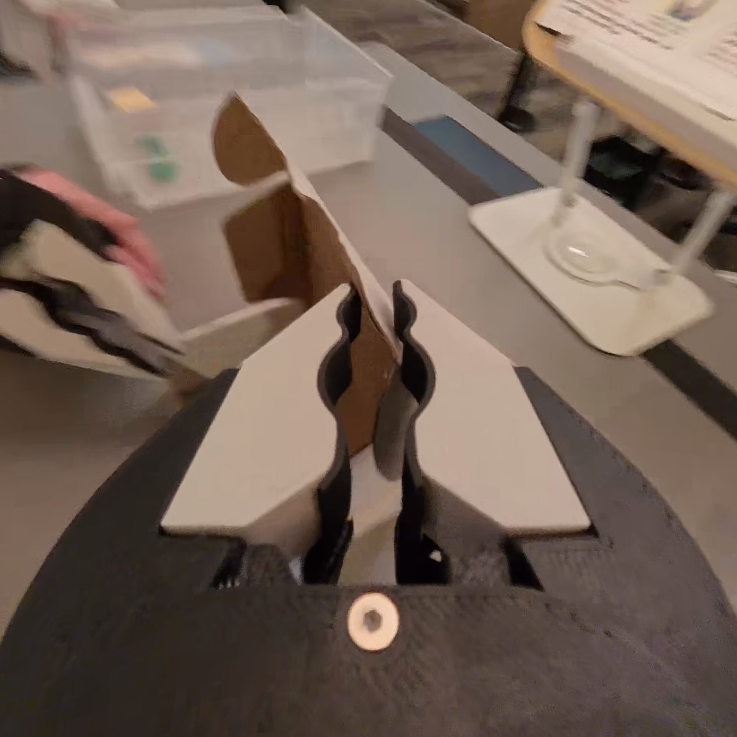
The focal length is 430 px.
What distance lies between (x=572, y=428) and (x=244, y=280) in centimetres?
21.0

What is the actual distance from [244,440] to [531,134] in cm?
259.0

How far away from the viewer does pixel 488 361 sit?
3.80 inches

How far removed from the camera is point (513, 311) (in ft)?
1.293

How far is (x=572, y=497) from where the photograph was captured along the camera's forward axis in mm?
69

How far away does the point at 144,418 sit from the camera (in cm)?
30.2

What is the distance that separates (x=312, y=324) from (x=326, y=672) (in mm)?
75

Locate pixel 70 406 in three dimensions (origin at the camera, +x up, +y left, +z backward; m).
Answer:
(-0.023, 0.203, -0.301)

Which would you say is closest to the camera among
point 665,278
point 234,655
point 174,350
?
point 234,655

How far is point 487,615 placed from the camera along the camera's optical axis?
2.09 inches

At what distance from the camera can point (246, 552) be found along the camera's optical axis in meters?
0.065

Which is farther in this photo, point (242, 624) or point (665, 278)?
point (665, 278)

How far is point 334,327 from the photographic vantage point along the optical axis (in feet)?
0.351

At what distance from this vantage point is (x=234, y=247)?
0.221m

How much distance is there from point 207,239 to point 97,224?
5.43 inches

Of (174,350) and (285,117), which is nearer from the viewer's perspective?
(174,350)

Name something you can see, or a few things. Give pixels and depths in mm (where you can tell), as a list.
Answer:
- white document stand (591, 274): 421 mm
- clear plastic bin (310, 81)

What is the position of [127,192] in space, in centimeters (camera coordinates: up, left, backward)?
(17.1, 23.1, -40.0)
